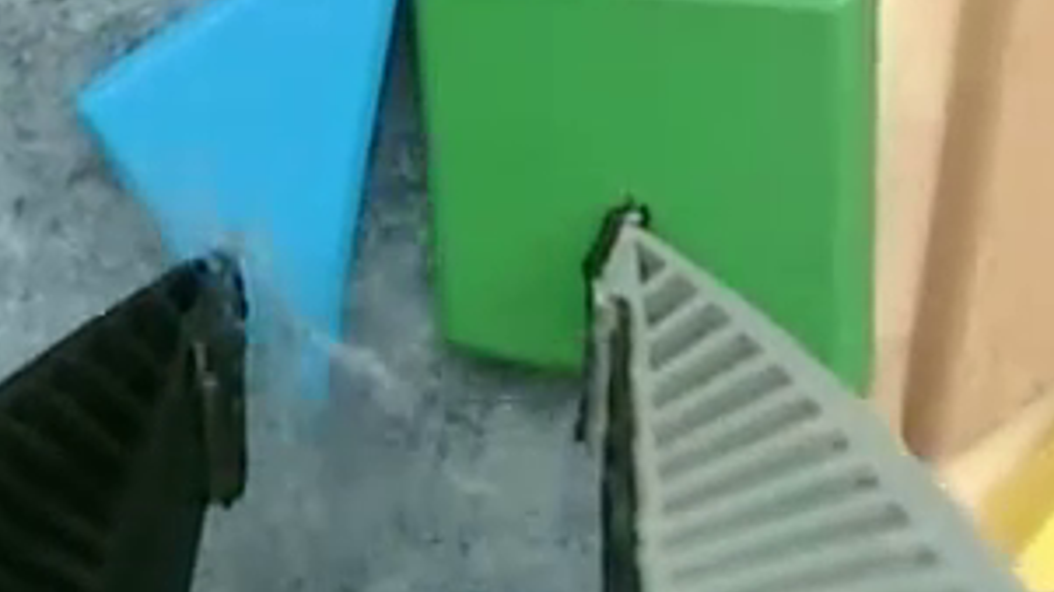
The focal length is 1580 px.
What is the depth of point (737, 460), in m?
0.093
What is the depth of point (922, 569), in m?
0.082
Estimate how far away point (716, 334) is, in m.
0.105
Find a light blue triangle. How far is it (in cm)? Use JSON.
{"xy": [264, 99], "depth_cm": 12.9}
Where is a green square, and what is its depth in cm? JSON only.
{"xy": [646, 138], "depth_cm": 12.2}
